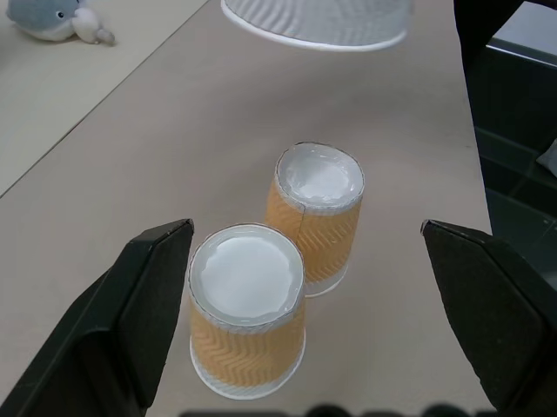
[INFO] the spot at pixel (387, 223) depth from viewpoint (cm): 27.8
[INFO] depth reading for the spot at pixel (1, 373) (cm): 19.2
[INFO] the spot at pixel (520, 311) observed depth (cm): 6.4
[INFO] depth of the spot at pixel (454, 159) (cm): 33.5
